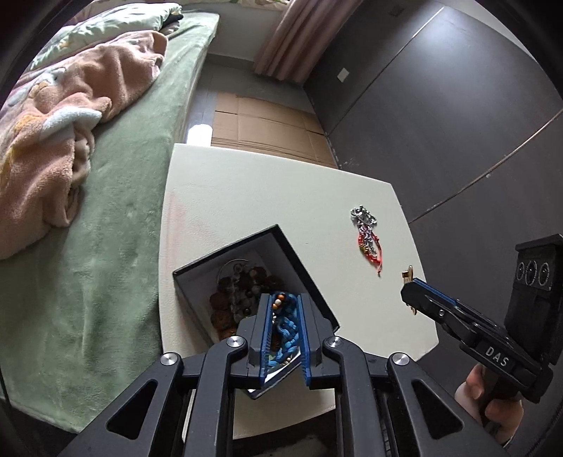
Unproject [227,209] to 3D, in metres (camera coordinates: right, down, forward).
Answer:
(-0.066, -0.041, 0.248)

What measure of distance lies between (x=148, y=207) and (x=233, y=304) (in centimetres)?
14.7

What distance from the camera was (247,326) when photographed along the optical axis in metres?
0.09

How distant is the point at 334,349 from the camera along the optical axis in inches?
2.87

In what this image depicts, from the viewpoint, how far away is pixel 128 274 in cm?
17.4

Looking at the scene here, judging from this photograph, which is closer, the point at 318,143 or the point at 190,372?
the point at 190,372

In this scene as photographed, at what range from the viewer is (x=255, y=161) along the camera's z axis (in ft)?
0.97

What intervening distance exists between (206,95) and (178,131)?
922 mm

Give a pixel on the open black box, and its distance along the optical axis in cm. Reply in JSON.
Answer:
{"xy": [225, 257], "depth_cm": 18.2}

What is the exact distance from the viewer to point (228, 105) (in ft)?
3.26

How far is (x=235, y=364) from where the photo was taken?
69 millimetres

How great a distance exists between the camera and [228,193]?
257 mm

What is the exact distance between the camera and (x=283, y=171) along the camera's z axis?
1.024 feet

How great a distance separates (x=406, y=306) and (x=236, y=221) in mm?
300

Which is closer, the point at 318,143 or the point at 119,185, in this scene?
the point at 119,185

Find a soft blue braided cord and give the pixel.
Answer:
(287,325)

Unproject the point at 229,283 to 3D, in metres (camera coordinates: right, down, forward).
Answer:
(-0.047, 0.035, 0.187)

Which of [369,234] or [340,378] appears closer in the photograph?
[340,378]

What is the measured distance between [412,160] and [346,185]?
1.871 ft
